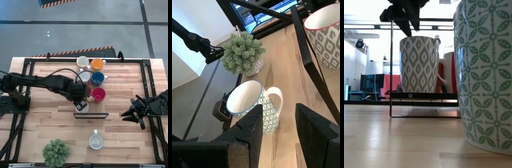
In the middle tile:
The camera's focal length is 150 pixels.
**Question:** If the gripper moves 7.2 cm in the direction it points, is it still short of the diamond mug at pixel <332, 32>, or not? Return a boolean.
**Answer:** True

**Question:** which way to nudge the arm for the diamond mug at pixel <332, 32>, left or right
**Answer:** right

